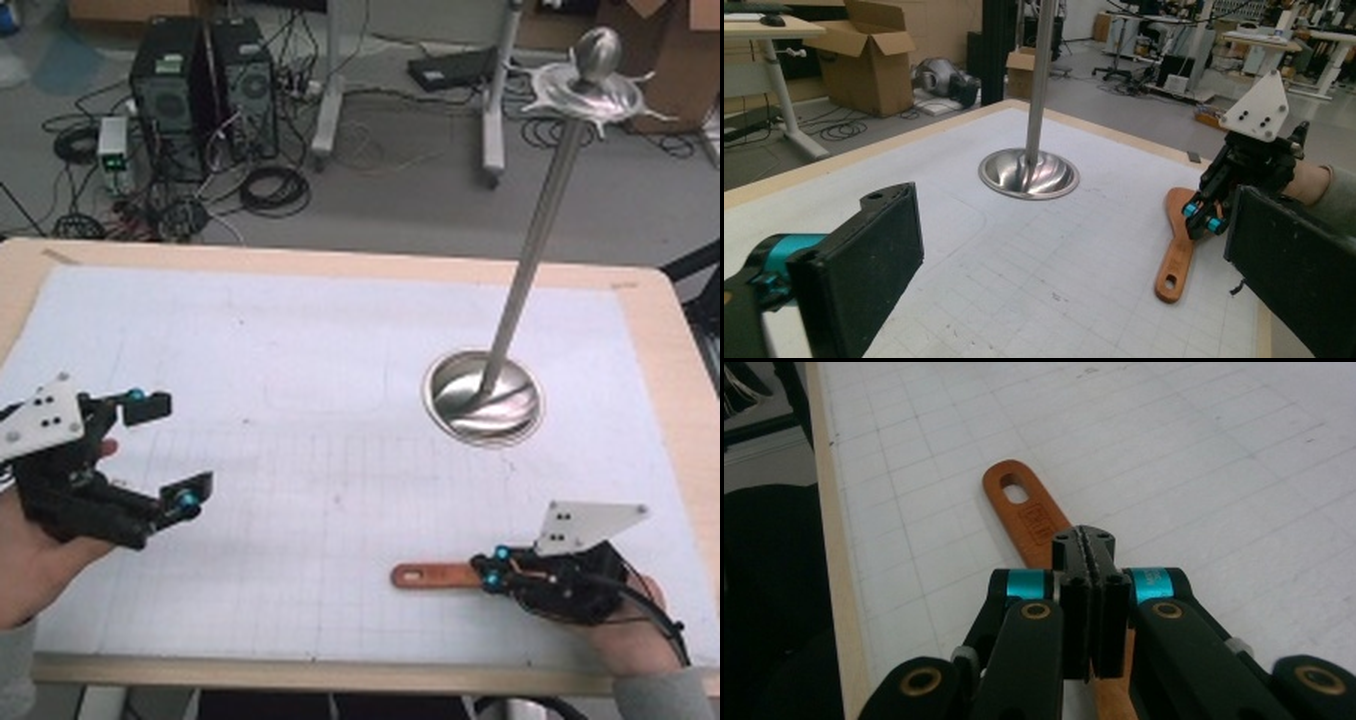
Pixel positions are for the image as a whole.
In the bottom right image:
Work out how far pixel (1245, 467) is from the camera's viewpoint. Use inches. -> 6.4 inches.
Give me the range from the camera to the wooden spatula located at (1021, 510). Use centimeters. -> 15.0 centimeters.
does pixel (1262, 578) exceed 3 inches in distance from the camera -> Yes.
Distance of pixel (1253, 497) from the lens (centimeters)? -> 15.2 centimeters.
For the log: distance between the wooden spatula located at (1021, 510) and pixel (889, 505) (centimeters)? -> 6.7 centimeters.
